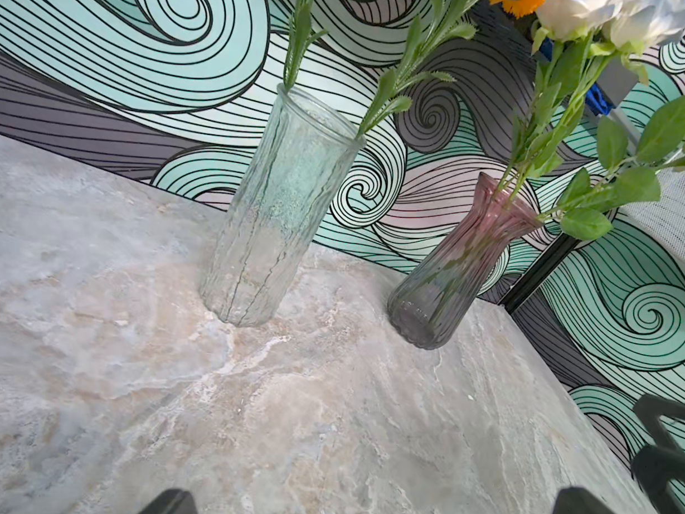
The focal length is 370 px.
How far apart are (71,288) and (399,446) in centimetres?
31.8

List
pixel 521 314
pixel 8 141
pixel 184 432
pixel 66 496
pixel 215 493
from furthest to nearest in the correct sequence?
pixel 521 314, pixel 8 141, pixel 184 432, pixel 215 493, pixel 66 496

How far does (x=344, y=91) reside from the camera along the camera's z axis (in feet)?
1.72

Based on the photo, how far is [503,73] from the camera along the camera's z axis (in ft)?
1.86

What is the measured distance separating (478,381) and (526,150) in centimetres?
31.9

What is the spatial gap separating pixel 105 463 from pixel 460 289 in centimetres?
40.9

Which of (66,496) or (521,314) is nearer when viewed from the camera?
(66,496)

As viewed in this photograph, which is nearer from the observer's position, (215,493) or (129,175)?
(215,493)

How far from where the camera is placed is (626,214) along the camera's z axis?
0.74 metres

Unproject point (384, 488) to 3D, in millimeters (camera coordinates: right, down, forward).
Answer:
(39, 194, 315)

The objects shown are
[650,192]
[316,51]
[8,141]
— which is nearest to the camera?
[650,192]

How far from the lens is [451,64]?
54.1 centimetres

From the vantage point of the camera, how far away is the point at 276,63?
1.588ft

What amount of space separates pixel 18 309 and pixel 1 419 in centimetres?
8.4

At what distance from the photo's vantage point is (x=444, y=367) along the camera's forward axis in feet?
1.71

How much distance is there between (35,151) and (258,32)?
0.862 feet

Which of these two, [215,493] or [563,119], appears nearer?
[215,493]

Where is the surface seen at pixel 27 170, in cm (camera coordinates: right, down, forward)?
(-30.1, -7.6, 39.9)

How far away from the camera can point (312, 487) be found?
0.933 feet

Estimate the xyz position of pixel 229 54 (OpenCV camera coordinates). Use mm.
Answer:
(-126, -214, 466)

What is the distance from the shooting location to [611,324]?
71.7 centimetres

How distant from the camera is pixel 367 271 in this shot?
61.6 cm

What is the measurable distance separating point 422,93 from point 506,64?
135 millimetres
